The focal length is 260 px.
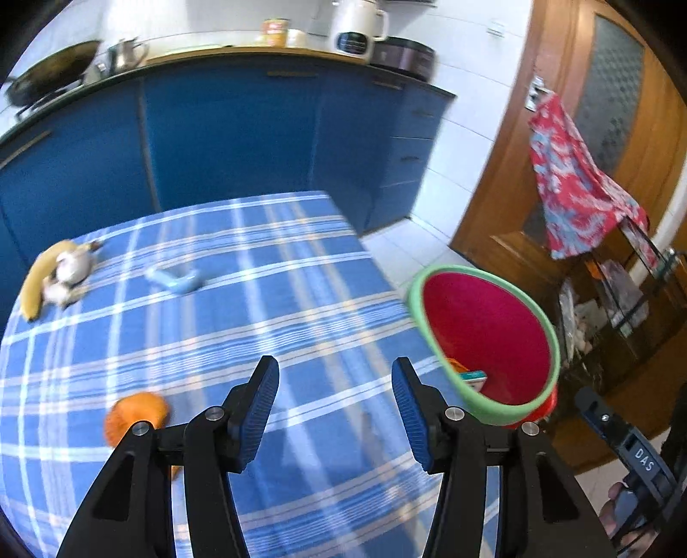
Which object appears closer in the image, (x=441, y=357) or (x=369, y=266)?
(x=441, y=357)

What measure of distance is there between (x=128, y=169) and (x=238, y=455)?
0.609 metres

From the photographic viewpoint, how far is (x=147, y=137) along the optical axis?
0.373 meters

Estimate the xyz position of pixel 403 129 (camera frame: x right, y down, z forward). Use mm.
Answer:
(274, -674, 920)

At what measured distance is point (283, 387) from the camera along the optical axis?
19.6 cm

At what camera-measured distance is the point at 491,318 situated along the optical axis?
0.402m

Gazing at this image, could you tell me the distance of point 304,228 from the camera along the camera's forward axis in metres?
0.339

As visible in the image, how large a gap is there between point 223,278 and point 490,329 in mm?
426

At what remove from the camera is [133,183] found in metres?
0.413

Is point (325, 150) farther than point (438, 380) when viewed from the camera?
Yes

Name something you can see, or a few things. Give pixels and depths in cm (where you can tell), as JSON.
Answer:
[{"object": "pale blue wrapper", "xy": [176, 279], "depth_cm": 23.0}, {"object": "blue checked table", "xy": [223, 318], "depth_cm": 23.0}, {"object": "red cloth", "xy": [571, 180]}, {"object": "orange peel", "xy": [135, 414], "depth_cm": 13.2}, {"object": "wok", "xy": [47, 77]}]

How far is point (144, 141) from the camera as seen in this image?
372 mm

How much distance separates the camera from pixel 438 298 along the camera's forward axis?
403 mm

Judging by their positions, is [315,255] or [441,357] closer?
[441,357]

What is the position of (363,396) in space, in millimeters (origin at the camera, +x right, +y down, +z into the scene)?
(21, 83, 201)

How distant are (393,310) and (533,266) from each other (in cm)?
117.0

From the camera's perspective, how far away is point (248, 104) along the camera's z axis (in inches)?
19.08

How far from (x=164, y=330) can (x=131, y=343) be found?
3.8 centimetres
